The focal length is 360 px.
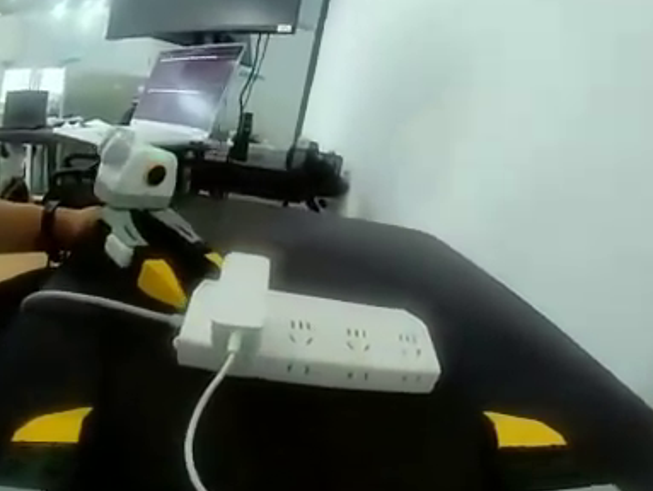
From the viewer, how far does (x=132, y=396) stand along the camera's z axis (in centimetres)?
18.7

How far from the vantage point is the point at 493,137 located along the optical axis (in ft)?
2.34

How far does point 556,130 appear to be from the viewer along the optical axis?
1.755 ft

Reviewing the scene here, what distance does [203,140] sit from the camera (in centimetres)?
71.7

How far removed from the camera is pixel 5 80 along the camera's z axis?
207.1 cm

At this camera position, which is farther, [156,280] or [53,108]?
[53,108]

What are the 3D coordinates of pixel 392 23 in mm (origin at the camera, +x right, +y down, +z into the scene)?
(297, -920, 1277)

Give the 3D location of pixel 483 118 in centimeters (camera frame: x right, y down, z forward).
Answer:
(37.1, -29.5, 75.1)

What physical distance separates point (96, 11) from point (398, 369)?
3.48 meters

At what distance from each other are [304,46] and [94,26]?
185.1 cm

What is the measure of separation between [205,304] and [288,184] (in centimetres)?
130.1

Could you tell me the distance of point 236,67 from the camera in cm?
72.7

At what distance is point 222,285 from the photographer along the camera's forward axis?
0.21 meters

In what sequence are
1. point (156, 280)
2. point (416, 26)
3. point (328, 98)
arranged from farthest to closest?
point (328, 98) > point (416, 26) > point (156, 280)

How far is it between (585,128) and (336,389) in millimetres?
569

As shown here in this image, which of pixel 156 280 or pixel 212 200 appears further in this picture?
pixel 212 200

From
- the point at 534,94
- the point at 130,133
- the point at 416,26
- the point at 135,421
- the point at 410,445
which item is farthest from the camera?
the point at 416,26

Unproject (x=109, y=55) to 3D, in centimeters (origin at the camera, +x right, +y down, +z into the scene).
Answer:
(-177.7, -163.9, 233.2)

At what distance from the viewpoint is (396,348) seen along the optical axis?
0.891ft

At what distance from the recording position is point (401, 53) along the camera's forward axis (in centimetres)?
118.5

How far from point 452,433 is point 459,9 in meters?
1.06

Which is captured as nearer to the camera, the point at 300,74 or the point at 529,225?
the point at 529,225

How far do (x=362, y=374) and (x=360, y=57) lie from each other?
172.3 cm
